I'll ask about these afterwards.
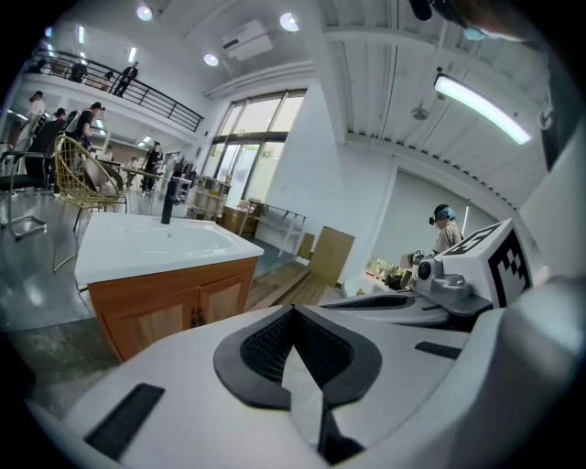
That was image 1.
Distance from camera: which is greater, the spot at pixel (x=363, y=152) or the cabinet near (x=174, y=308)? The spot at pixel (x=363, y=152).
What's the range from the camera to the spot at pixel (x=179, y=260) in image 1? About 28 cm.
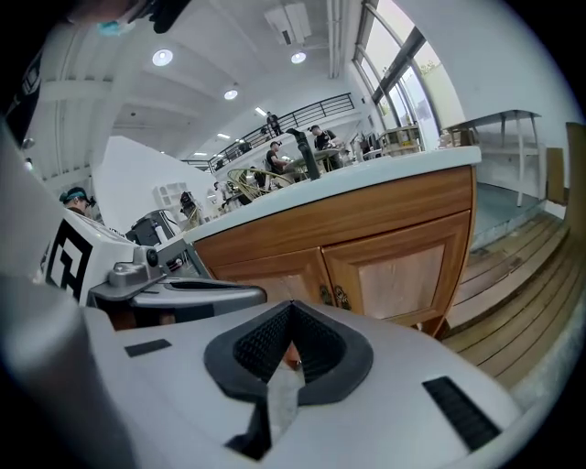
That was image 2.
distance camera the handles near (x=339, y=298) About 25 cm.
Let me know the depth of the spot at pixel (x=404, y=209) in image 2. About 16 cm.
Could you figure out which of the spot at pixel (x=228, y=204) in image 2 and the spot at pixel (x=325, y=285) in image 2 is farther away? The spot at pixel (x=228, y=204) in image 2.
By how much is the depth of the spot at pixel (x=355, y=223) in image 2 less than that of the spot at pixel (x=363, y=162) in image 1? 203 cm.
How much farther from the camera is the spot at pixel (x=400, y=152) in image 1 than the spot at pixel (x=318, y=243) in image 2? 165 cm.
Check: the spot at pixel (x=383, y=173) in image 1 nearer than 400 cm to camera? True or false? True.
